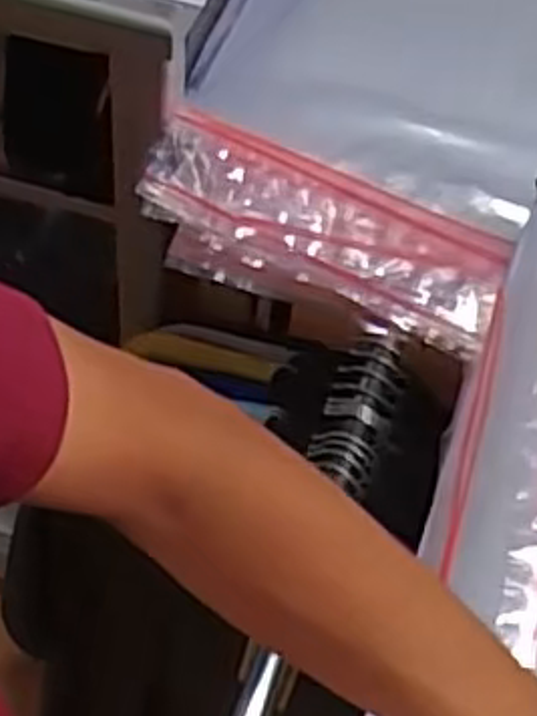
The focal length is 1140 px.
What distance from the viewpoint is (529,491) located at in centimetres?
55.9

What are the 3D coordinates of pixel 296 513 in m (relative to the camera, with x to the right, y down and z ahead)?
(0.010, 0.059, 0.430)

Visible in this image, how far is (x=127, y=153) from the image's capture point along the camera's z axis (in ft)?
2.691

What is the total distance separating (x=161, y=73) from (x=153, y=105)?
2.6cm

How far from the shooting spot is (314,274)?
0.793 meters

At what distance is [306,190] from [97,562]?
44.8 cm

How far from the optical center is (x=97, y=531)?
1059mm

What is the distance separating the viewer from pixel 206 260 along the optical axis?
2.673 feet

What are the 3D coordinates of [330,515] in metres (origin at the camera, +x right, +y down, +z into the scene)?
(0.023, 0.061, 0.438)

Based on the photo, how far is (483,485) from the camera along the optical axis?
566 millimetres

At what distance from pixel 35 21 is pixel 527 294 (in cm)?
39.1

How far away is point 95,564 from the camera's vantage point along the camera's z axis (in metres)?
1.066

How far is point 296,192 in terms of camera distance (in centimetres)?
80.6

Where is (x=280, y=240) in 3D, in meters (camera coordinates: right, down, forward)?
(0.008, -0.082, 0.799)

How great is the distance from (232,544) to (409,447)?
40.8cm

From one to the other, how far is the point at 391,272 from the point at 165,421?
384mm

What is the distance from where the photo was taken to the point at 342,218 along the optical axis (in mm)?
797
